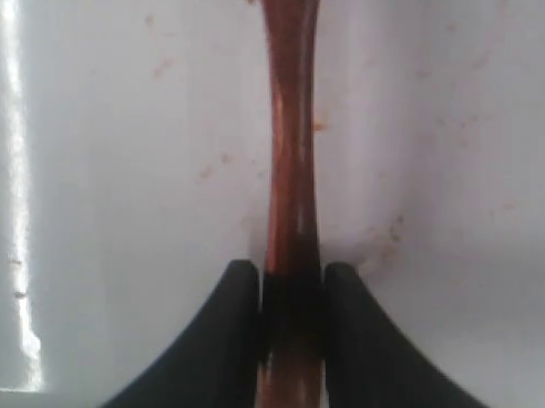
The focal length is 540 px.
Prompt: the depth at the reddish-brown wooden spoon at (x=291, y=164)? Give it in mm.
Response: 103

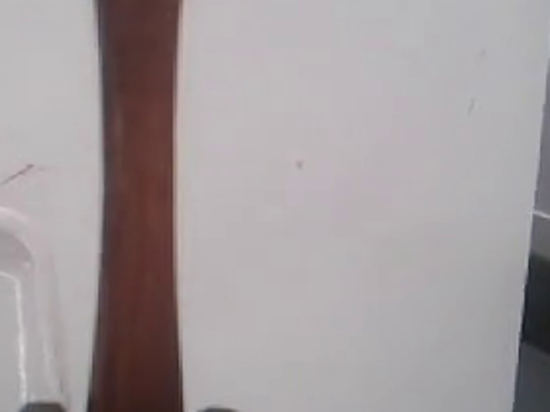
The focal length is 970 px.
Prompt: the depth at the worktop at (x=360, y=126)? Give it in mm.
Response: 425

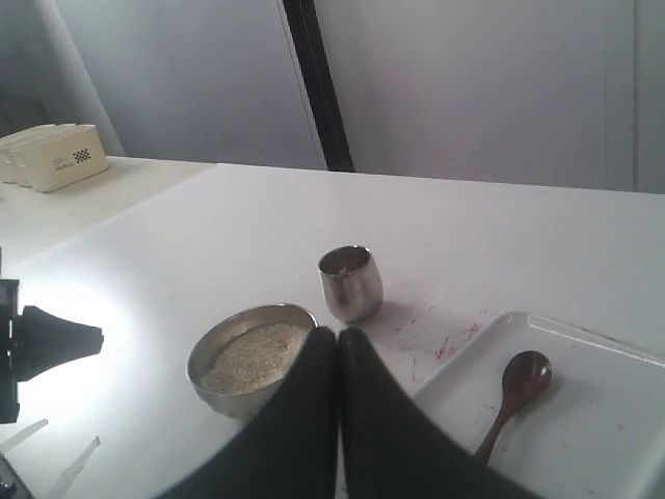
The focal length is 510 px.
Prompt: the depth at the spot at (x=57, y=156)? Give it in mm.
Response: 1614

